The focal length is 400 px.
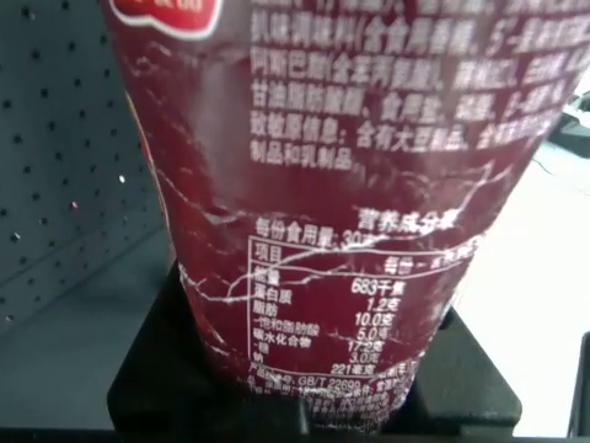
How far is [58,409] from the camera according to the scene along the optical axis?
257 mm

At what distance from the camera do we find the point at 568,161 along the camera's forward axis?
1.267 m

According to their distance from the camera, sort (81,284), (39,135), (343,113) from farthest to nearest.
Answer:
(81,284) > (39,135) > (343,113)

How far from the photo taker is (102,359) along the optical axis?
0.959 ft

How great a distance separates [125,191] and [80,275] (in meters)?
0.084

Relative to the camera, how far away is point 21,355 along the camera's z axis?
277 millimetres

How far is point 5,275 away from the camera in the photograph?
27.0 centimetres

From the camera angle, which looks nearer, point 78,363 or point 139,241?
point 78,363

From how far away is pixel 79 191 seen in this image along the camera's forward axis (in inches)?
11.93

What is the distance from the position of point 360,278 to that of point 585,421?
0.493 m

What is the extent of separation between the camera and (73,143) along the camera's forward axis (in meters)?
0.281

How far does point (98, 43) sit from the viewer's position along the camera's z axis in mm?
271

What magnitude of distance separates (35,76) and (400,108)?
0.277 metres

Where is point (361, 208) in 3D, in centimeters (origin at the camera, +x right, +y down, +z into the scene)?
(0.7, -0.1, 4.4)

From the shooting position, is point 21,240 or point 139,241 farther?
point 139,241

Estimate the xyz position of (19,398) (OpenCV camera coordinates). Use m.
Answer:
(-0.189, 0.121, 0.254)

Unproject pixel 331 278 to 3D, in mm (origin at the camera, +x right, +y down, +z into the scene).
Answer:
(4, 7, 50)

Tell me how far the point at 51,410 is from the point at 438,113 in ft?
1.025

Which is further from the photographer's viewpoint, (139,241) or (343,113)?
(139,241)

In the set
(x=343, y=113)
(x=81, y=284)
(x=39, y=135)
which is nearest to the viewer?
(x=343, y=113)

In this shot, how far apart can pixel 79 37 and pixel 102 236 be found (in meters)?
0.165

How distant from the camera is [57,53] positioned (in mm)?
247
